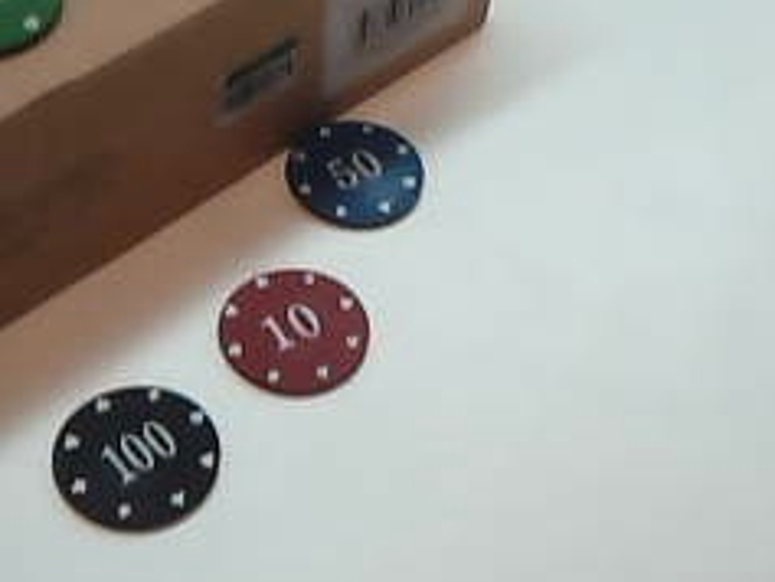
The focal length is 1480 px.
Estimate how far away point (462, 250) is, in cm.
40.3
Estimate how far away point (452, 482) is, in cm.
35.7
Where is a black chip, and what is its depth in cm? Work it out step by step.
Position in the image: (135, 456)
Edge pixels: (53, 459), (217, 459)
Size in pixels = 217 - 53 = 164 px
Actual size ≈ 3.8 cm
Depth = focal length · actual size / size in pixels = 1480 · 3.8 / 164 = 34.3 cm
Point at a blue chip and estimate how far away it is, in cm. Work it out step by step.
Position in the image: (354, 174)
Edge pixels: (293, 153), (420, 195)
Size in pixels = √((420 - 293)² + (195 - 153)²) = 134 px
Actual size ≈ 3.8 cm
Depth = focal length · actual size / size in pixels = 1480 · 3.8 / 134 = 42.0 cm
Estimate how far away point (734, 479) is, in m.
0.37
